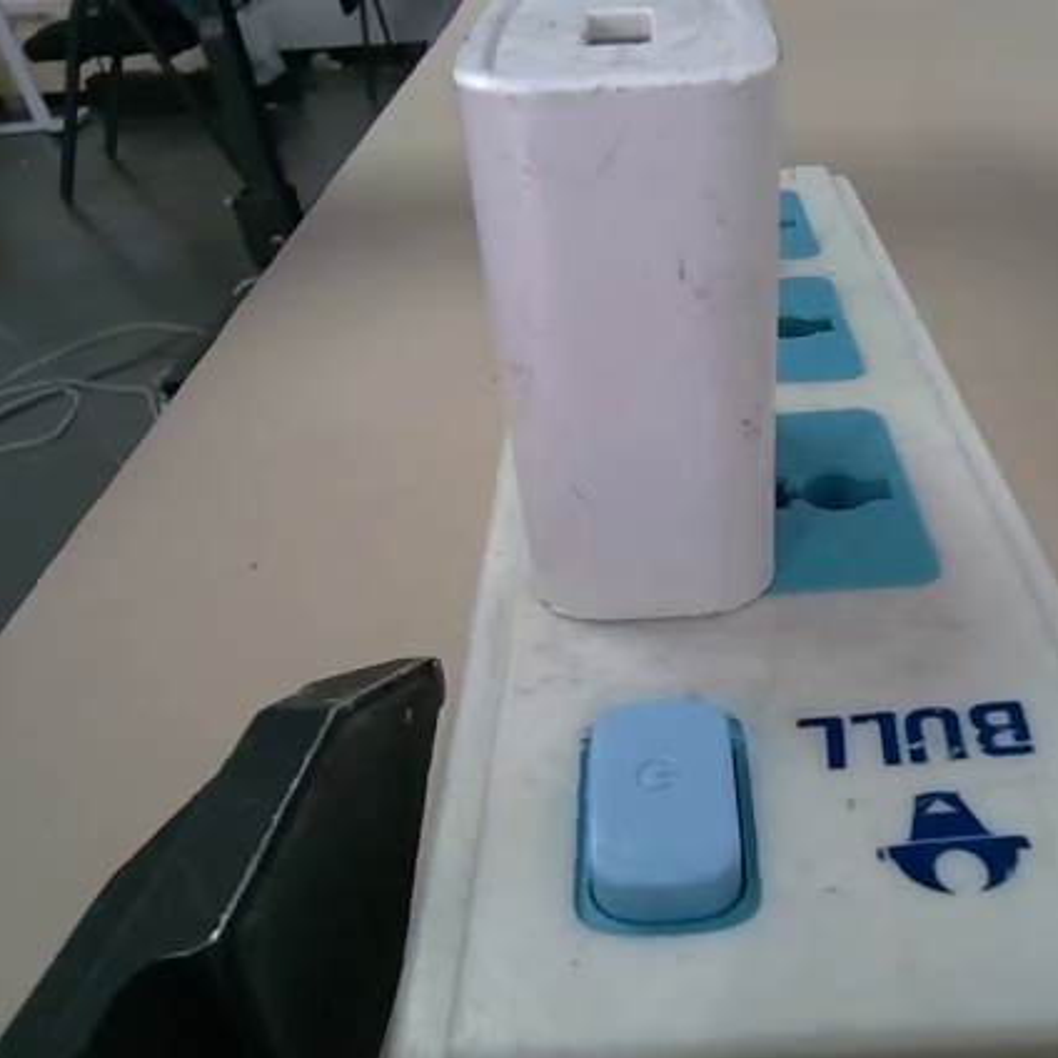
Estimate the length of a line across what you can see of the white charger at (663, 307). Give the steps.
Actual span ≈ 2.1 cm
Endpoints: (491, 311), (776, 306)
Span in the image = sqrt((776 - 491)^2 + (311 - 306)^2) = 285 px
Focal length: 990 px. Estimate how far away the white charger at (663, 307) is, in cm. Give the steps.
Distance from the camera = focal length * actual span / span in the image = 990 * 2.1 / 285 = 7.3 cm
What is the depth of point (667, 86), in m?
0.063
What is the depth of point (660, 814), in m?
0.069
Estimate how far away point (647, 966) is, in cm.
6.4
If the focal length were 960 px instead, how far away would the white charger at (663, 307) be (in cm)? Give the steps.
Distance from the camera = focal length * actual span / span in the image = 960 * 2.1 / 285 = 7.1 cm
